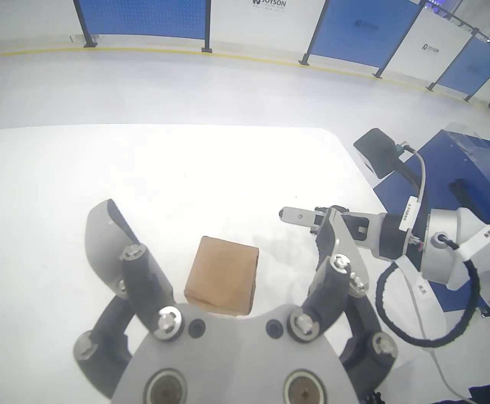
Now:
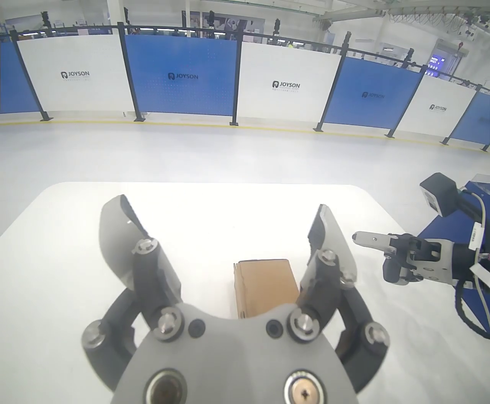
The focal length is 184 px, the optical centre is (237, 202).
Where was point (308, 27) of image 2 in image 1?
out of view
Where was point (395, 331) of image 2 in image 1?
hidden
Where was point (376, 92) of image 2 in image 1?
[370, 22]
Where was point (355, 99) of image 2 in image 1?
[347, 28]
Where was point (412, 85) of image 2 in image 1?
[408, 18]
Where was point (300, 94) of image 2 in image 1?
[285, 15]
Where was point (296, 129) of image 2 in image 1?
[280, 60]
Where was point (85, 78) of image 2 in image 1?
[22, 0]
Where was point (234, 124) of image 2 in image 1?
[206, 51]
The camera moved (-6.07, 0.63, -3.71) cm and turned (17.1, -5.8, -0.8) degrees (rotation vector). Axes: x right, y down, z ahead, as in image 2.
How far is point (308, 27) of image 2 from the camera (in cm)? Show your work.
In image 1: out of view, so can't triangulate
Estimated depth ≈ 387.5 cm
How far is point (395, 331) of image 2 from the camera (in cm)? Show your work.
In image 1: hidden, so can't triangulate
Estimated depth ≈ 29.5 cm
